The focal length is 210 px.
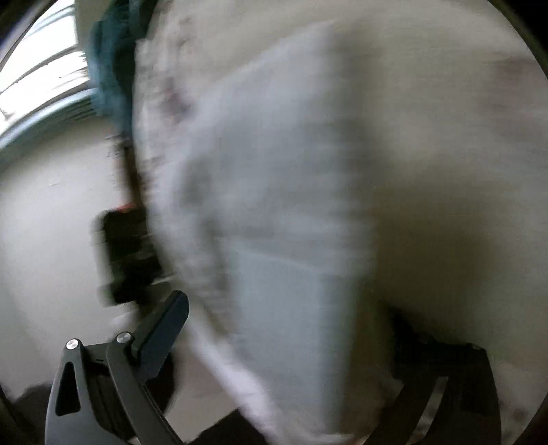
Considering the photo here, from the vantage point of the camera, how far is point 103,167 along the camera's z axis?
1864 mm

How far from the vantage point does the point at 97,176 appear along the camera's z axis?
1.839 meters

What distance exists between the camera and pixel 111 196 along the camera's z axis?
77.26 inches

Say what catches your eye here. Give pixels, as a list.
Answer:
- white pants [291,239]
